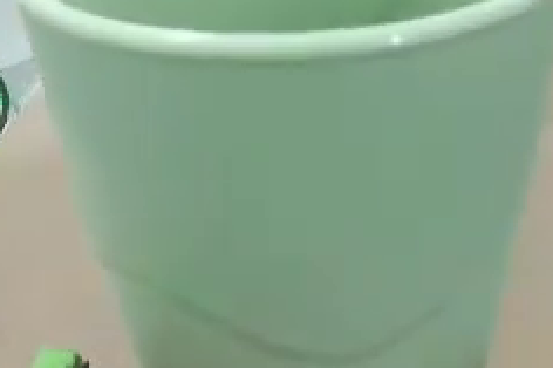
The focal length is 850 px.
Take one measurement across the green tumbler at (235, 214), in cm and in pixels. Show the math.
Real size ≈ 7.0 cm
Edges: (74, 182), (506, 269)
Size in pixels = sqrt((506 - 74)^2 + (269 - 182)^2) = 441 px
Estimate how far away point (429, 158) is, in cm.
10.8
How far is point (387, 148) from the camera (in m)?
0.10
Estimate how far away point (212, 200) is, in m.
0.11
